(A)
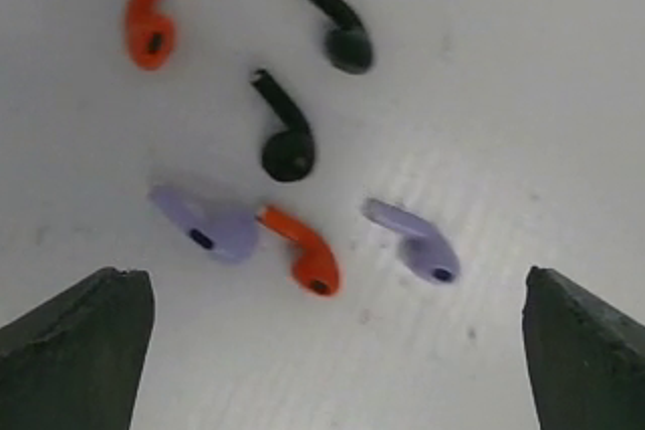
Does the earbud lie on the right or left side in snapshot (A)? right
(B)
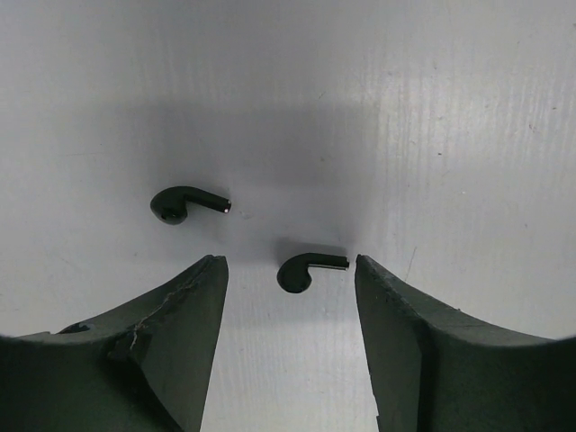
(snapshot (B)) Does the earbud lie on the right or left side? left
